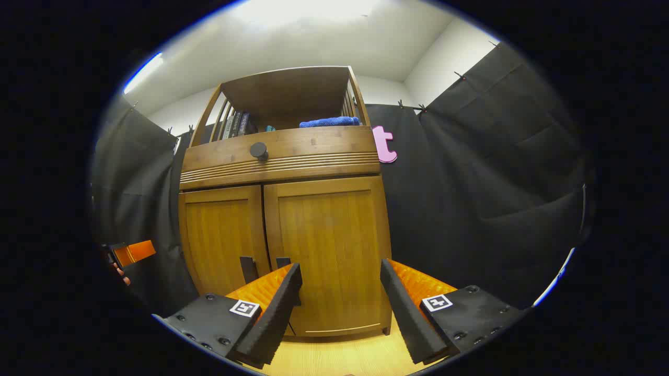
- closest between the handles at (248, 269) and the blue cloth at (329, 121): handles
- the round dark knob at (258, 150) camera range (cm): 33.7
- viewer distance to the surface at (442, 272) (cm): 82.6
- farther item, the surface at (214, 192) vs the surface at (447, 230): surface at (447, 230)
